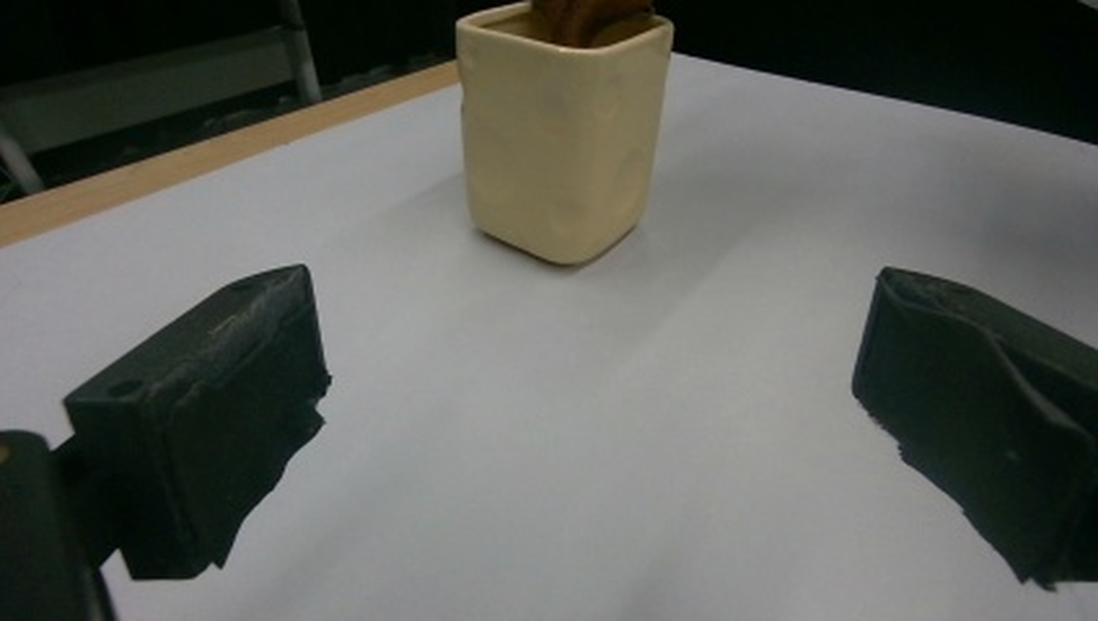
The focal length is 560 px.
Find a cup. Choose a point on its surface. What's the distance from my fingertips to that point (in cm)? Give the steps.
Where the fingertips would meet: pixel (599, 320), depth: about 11.2 cm
Cup: pixel (560, 128), depth: about 24.3 cm
Ahead = object depth - fingertip depth = 24.3 - 11.2 = 13.1 cm
Right of the fingertips: about -0.5 cm
Down from the fingertips: about -8.1 cm
Total distance = sqrt(ahead^2 + right^2 + down^2) = sqrt(13.1^2 + (-0.5)^2 + (-8.1)^2) = 15.4 cm
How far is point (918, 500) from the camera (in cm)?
19.9
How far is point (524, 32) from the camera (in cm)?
28.8
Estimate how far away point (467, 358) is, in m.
0.247
